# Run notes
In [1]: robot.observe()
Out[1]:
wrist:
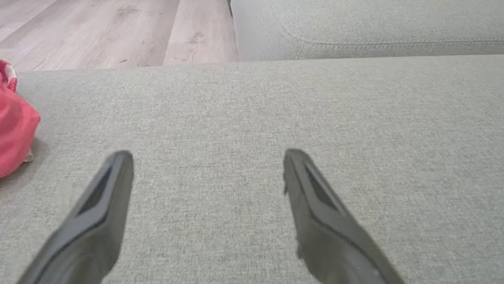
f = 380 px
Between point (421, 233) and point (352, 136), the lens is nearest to point (421, 233).
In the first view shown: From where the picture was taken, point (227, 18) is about 174.4 centimeters away.
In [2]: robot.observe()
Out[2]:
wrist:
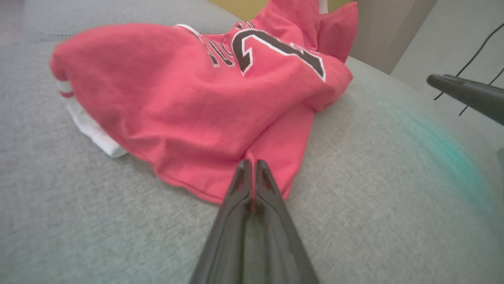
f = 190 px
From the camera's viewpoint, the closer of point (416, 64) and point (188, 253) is point (188, 253).
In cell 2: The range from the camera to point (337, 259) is 10.0 centimeters.
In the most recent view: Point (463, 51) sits 58.1 centimeters from the camera.
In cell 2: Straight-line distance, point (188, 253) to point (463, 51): 94.4 centimeters.
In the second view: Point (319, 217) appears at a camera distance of 11.3 centimeters.
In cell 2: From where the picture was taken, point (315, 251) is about 9.9 centimeters away.
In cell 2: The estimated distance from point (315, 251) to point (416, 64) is 89.2 centimeters.
